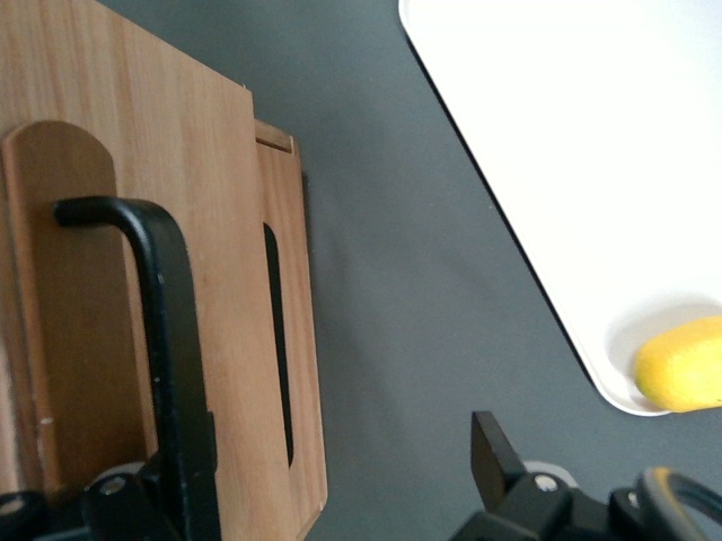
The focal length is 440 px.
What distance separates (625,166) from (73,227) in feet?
1.107

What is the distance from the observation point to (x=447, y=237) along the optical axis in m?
0.358

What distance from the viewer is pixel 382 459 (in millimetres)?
396

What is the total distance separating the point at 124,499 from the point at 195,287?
0.335 ft

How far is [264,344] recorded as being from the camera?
0.738 feet

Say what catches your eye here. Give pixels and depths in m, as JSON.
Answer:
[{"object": "handle", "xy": [169, 338], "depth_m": 0.108}]

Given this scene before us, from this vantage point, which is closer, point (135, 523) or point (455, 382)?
point (135, 523)

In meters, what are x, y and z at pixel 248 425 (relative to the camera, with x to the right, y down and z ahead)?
(-0.056, 0.074, 0.207)

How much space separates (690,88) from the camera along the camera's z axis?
0.297 m

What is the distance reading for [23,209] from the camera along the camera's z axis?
0.376 feet

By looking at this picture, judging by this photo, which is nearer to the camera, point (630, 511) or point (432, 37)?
point (630, 511)

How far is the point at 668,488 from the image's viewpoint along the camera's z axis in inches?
3.59

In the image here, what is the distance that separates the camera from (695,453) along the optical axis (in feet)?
1.040

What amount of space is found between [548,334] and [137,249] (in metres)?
0.312

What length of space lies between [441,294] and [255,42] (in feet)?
0.929

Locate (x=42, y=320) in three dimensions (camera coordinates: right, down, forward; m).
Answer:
(-0.088, 0.013, 0.116)

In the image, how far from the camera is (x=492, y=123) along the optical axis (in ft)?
1.106
